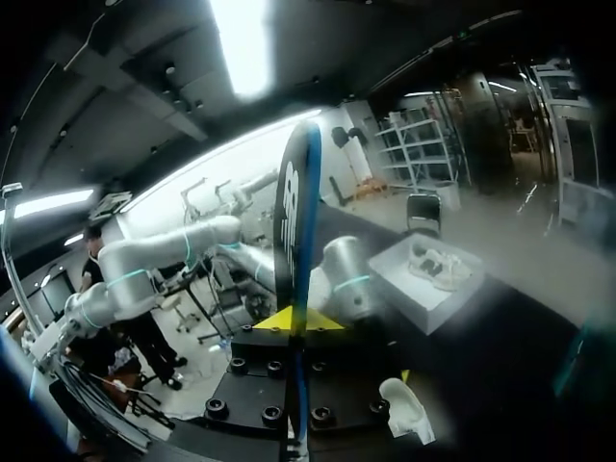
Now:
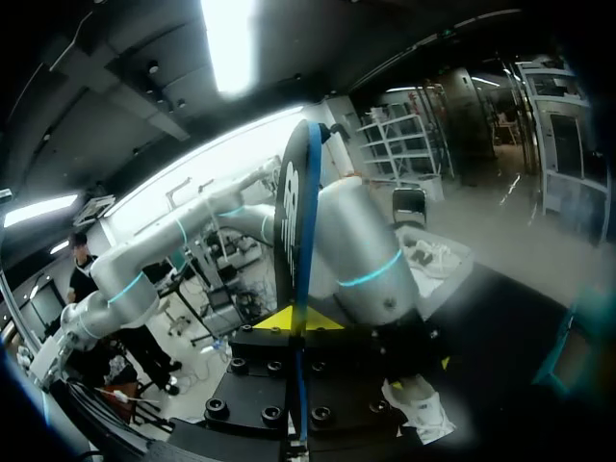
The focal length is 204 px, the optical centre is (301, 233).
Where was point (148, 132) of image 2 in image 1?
[166, 131]
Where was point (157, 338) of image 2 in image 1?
[165, 333]
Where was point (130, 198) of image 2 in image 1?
[147, 196]
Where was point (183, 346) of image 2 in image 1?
[190, 343]
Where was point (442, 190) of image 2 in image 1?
[459, 197]
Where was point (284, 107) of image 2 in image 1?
[302, 110]
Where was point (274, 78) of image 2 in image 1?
[292, 81]
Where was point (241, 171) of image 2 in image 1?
[258, 173]
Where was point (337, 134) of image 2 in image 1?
[355, 138]
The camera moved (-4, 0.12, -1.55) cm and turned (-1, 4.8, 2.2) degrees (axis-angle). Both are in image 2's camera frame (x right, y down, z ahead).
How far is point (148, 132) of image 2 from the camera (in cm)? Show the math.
In image 1: (166, 131)
Lens distortion: too large to triangulate
Depth ≈ 301.1 cm
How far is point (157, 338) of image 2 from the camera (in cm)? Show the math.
In image 1: (165, 333)
Lens distortion: too large to triangulate
Depth ≈ 222.2 cm
